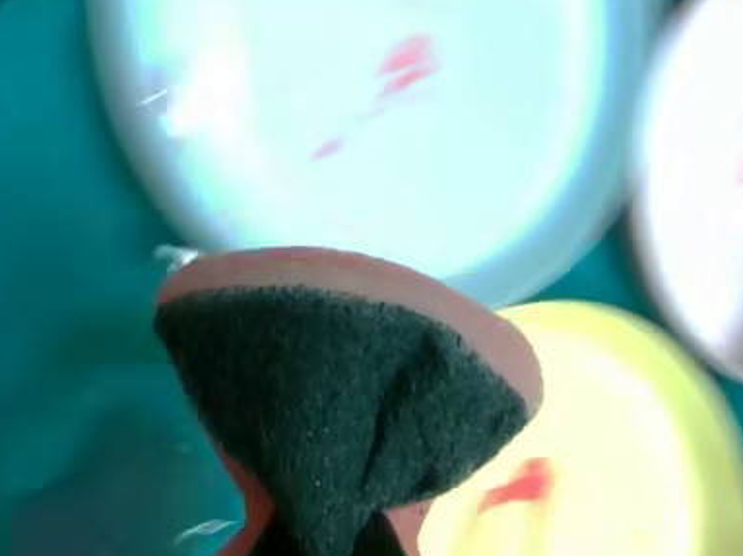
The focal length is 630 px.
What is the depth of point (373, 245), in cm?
20.7
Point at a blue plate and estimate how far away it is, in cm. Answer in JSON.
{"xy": [361, 119], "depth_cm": 20.1}
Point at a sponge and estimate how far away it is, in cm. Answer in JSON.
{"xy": [342, 398], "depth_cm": 7.6}
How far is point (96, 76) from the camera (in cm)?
18.3
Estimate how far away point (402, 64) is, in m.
0.204
